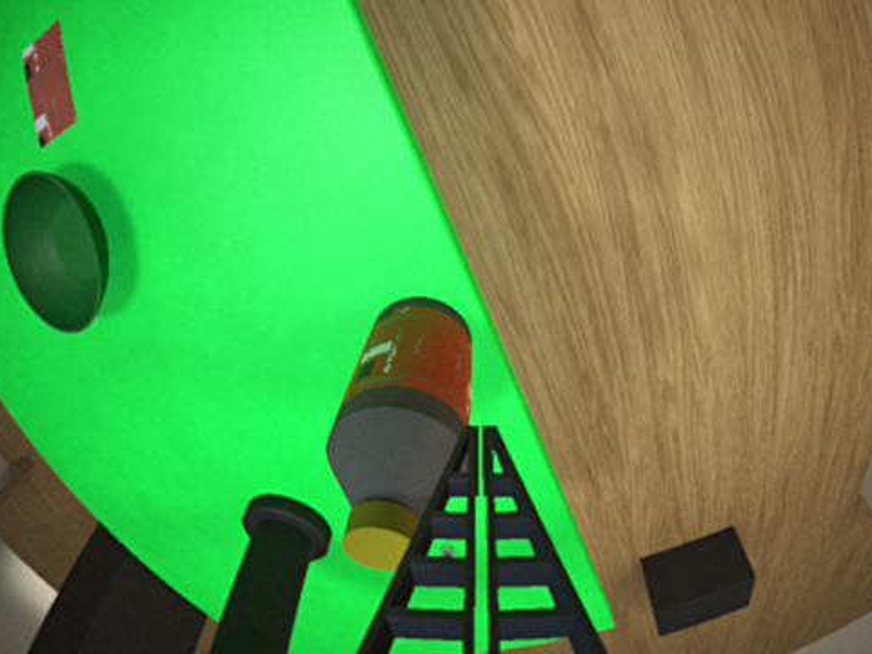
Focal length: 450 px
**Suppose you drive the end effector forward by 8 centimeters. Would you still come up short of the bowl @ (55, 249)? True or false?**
True

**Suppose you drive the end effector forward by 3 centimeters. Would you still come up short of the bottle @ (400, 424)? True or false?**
False

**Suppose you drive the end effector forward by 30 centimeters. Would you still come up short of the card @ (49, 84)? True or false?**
False

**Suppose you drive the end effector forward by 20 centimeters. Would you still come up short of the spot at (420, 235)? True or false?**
False

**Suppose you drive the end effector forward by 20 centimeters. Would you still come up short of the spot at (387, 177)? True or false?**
False

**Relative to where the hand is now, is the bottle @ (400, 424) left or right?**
left

